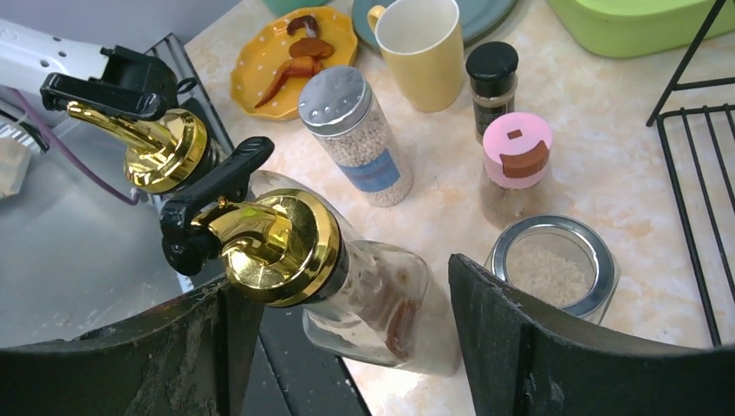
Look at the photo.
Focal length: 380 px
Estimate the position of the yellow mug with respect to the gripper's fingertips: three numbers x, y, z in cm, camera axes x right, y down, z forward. 5.6, -21.1, 24.0
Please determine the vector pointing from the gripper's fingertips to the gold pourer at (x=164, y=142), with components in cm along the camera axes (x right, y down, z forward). -7.2, -4.6, -1.0
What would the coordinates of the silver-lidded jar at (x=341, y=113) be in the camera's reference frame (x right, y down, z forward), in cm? -1.9, -7.1, 27.2
